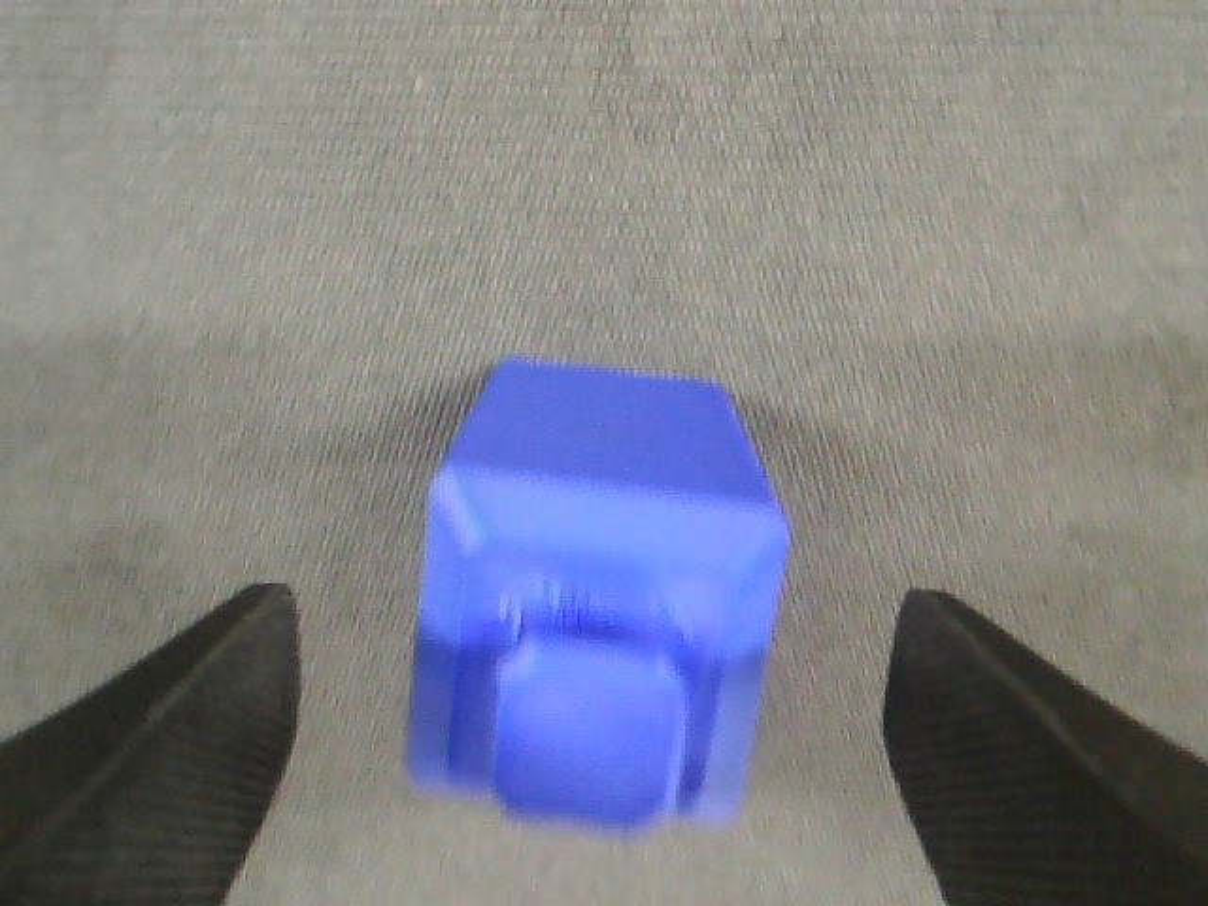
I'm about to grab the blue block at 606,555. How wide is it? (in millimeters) 45 mm
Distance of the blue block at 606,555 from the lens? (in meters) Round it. 0.11 m
